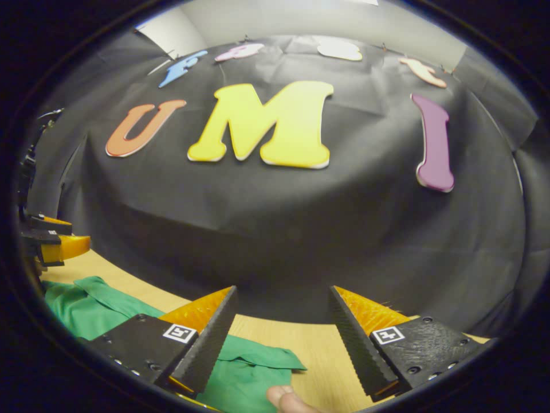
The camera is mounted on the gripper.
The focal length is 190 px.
Question: Camera distance of pixel (154,191)?
a: 15.0 cm b: 45.9 cm c: 26.2 cm d: 8.6 cm
Answer: b

Question: Distance of pixel (210,94) from the lens?
a: 49.3 cm b: 91.2 cm
Answer: a

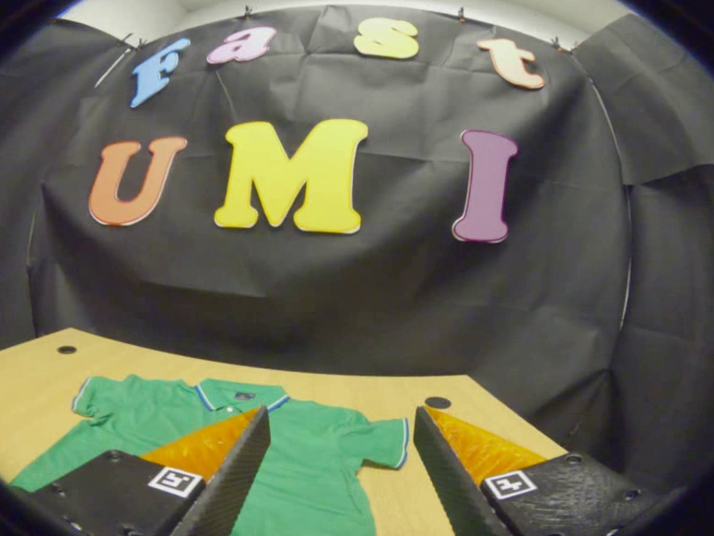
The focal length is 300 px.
Question: Camera distance of pixel (291,470)?
a: 7.7 cm b: 14.5 cm c: 27.3 cm
Answer: c

Question: Distance of pixel (188,352) from the lens?
a: 63.3 cm b: 131.1 cm
Answer: a

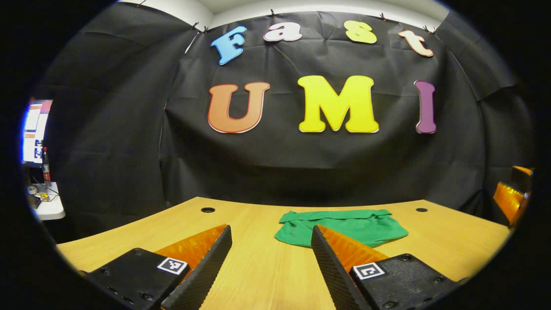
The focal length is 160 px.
Question: Camera distance of pixel (389,172)?
a: 24.2 cm b: 48.4 cm c: 193.5 cm d: 96.8 cm
Answer: b

Question: Distance of pixel (322,152) from the lens?
a: 163.1 cm b: 52.4 cm c: 92.4 cm
Answer: b

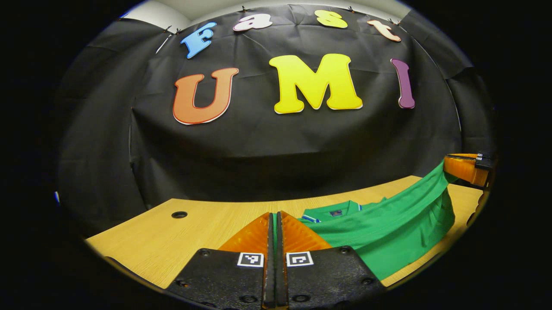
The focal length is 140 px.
Question: Camera distance of pixel (268,74)?
a: 93.2 cm b: 166.1 cm c: 52.3 cm
Answer: c

Question: Distance of pixel (262,122) from the lens?
a: 54.3 cm b: 94.1 cm c: 31.4 cm
Answer: a

